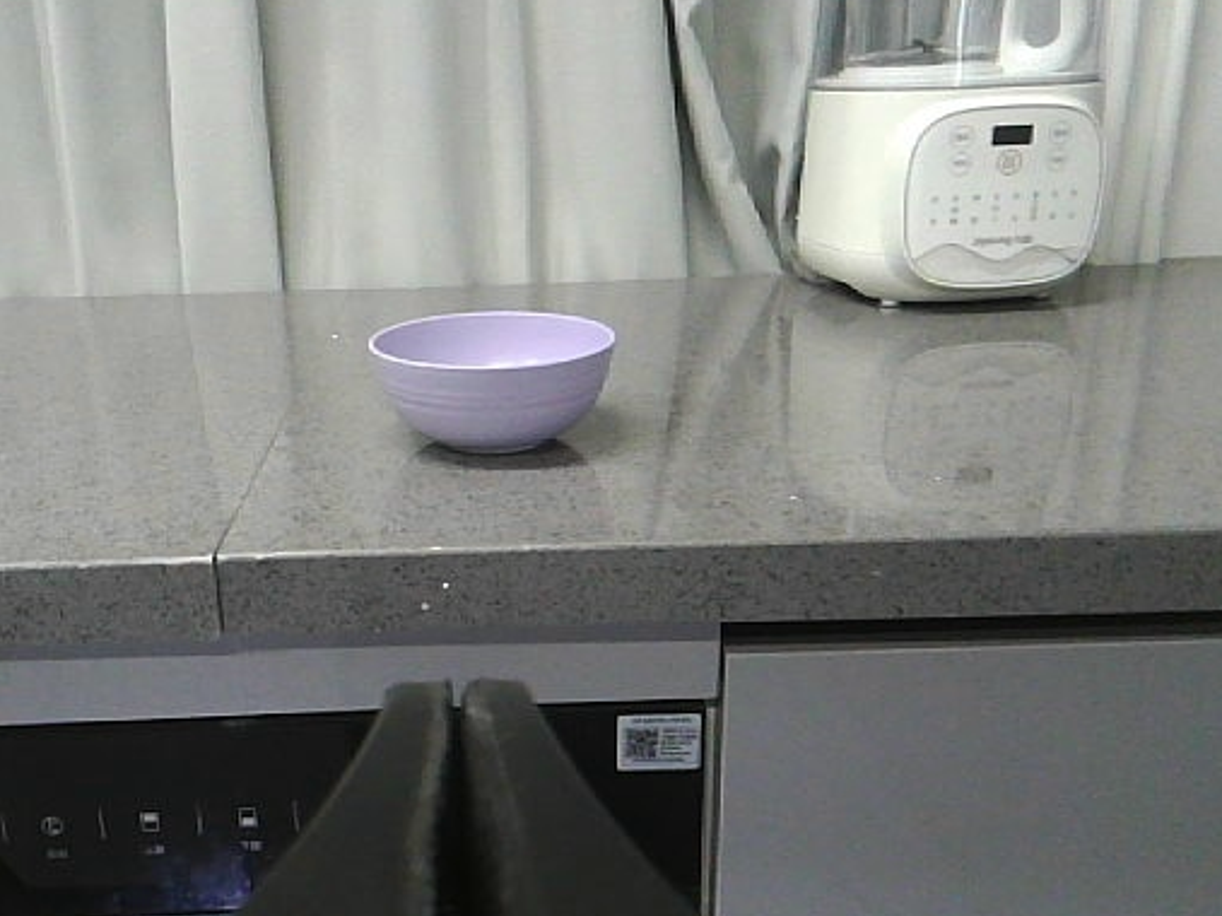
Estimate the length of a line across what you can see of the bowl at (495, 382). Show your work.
True span ≈ 11.5 cm
Opposite edges: (382, 382), (603, 382)
Span in the image = 603 - 382 = 221 px
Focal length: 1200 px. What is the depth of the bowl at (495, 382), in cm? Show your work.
Depth = focal length · true span / span in the image = 1200 · 11.5 / 221 = 62.4 cm
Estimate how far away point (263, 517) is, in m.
0.573
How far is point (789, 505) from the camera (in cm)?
56.3
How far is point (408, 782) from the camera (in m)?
0.095
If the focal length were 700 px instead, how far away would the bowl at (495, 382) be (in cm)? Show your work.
Depth = focal length · true span / span in the image = 700 · 11.5 / 221 = 36.4 cm
